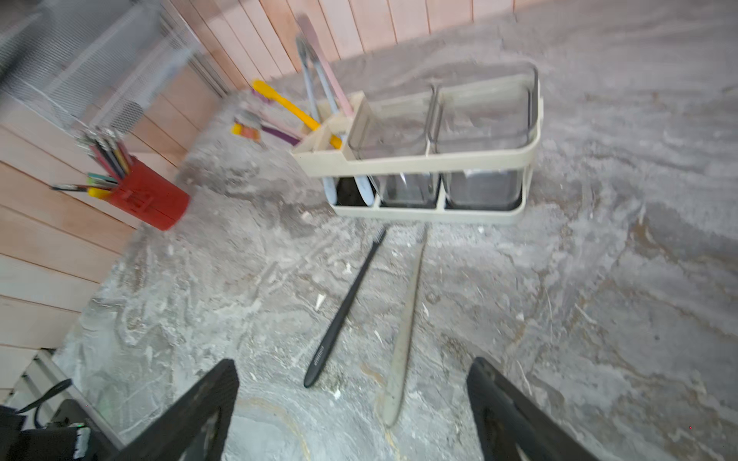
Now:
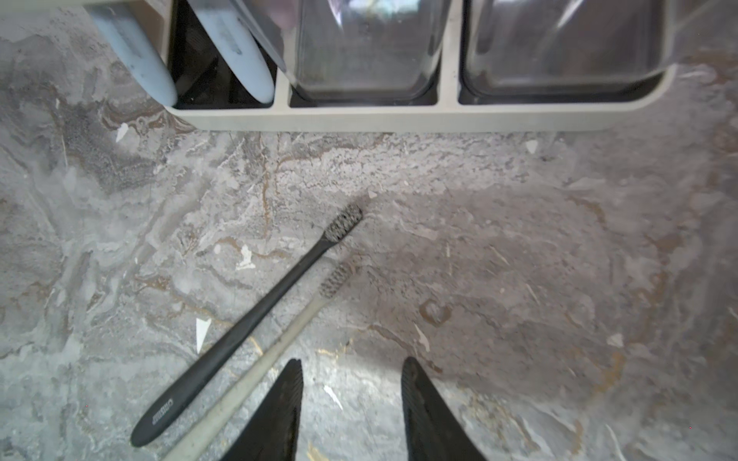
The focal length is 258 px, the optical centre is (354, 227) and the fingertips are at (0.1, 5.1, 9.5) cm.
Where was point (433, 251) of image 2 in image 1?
[434, 270]
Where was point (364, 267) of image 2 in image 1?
[401, 275]
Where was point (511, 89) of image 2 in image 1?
[465, 205]
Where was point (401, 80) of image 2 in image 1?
[423, 201]
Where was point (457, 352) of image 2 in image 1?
[442, 317]
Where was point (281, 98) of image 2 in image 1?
[376, 204]
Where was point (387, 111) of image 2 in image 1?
[416, 211]
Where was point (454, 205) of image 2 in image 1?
[445, 251]
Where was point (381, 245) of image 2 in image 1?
[411, 266]
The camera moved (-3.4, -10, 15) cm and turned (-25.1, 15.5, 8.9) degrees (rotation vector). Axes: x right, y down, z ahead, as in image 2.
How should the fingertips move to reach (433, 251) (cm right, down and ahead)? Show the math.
Same point in image 1: (434, 270)
Lens distortion: small
Corrected for the turn = (434, 270) rotated by (25.1, -15.5, -8.9) degrees = (359, 148)
Parallax in y = 148 - 251 = -103 px
Pixels from centre = 148 - 227 = -79 px
Depth = (focal length * move down - pixels from centre * move ahead) / parallax = (258 * (-10) - (-79) * 15) / (-103) = (-2580 - (-1185)) / (-103) = -1395 / (-103) = 13.5 cm
Right of the camera = (x - centre x) * depth / focal length = (433 - 354) * 13.5 / 258 = 4.1 cm
Down from the camera = (y - centre y) * depth / focal length = (251 - 227) * 13.5 / 258 = 1.3 cm
Offset = (right, down, depth) - fingertips = (4.1, 1.3, 13.5) - (0.1, 5.1, 9.5) = (4.0, -3.8, 4.0) cm
Would closing now pinch that exact spot? no
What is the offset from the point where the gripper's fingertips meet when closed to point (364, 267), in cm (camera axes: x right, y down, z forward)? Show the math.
Same point in image 1: (401, 275)
Lens distortion: small
Corrected for the turn = (401, 275) rotated by (25.1, -15.5, -8.9) degrees = (328, 157)
Parallax in y = 157 - 267 = -110 px
Pixels from centre = 157 - 227 = -70 px
Depth = (focal length * move down - pixels from centre * move ahead) / parallax = (258 * (-10) - (-70) * 15) / (-110) = (-2580 - (-1050)) / (-110) = -1530 / (-110) = 13.9 cm
Right of the camera: about 0.5 cm
Down from the camera: about 2.0 cm
Offset = (right, down, depth) - fingertips = (0.5, 2.0, 13.9) - (0.1, 5.1, 9.5) = (0.4, -3.1, 4.4) cm
Would closing now pinch that exact spot? no
